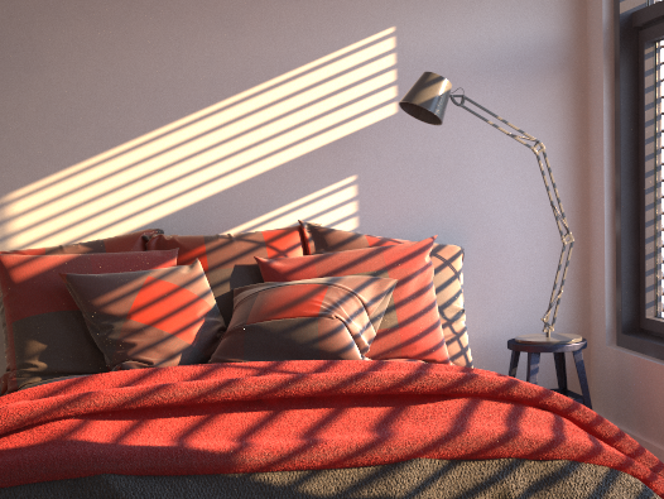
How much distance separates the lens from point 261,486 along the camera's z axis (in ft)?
9.12

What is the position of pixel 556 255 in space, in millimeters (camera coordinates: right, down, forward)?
(1030, 32, 5200)

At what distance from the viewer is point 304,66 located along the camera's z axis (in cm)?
500

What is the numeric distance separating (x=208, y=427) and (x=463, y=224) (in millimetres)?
2429

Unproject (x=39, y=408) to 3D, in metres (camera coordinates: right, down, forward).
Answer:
(-0.78, 0.42, 2.93)

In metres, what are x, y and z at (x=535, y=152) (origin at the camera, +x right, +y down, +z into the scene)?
(0.85, -0.40, 4.73)

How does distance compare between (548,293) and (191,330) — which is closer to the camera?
(191,330)

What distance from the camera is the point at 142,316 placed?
4.11 metres

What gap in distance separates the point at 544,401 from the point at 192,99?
243cm

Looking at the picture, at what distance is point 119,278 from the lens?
4.24 m

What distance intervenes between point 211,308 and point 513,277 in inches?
61.0

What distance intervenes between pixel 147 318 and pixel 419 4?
196cm

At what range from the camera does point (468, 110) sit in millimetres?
4617

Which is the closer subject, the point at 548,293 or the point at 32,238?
the point at 32,238

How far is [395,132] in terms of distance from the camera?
507 centimetres

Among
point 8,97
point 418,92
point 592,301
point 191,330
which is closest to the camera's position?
point 191,330

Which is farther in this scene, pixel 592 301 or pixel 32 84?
pixel 592 301

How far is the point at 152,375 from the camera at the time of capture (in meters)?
3.33

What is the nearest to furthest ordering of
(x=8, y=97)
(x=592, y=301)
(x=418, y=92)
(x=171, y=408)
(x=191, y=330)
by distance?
(x=171, y=408)
(x=191, y=330)
(x=418, y=92)
(x=8, y=97)
(x=592, y=301)

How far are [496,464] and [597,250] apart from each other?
2.43m

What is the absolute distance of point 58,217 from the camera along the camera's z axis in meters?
4.88

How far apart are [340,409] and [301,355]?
0.86 meters

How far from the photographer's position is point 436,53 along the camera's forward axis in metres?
5.09
